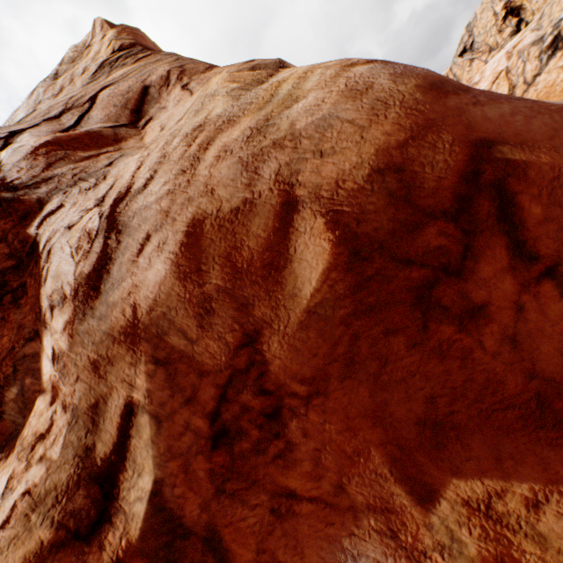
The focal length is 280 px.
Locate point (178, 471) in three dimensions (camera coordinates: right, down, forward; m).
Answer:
(-1.32, 2.43, 3.61)

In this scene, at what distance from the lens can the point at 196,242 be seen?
12.3 ft

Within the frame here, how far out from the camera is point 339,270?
3.25 meters

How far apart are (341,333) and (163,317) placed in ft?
7.82

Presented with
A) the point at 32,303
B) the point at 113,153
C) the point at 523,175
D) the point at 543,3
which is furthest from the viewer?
the point at 543,3

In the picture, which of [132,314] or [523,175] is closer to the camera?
[523,175]

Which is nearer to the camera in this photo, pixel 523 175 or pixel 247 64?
pixel 523 175

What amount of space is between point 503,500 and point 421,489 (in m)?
0.80

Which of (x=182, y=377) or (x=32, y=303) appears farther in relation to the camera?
(x=32, y=303)

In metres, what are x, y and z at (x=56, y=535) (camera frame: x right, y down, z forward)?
(-2.83, 3.20, 3.54)

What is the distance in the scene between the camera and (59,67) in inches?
544

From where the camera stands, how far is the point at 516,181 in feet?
9.99

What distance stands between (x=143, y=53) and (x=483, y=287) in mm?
14613

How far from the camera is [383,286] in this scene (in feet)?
10.4

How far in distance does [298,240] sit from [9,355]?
5838 mm

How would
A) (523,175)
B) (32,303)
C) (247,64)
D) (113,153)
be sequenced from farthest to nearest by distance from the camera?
(247,64) > (113,153) > (32,303) > (523,175)

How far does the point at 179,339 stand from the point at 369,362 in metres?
2.48

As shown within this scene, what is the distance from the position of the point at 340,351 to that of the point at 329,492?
1708 millimetres

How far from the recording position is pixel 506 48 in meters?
20.6

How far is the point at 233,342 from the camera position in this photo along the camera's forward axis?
363cm

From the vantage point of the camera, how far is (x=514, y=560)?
113 inches

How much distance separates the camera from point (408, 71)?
3.95m

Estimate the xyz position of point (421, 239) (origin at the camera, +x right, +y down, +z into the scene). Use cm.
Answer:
(155, -46, 311)
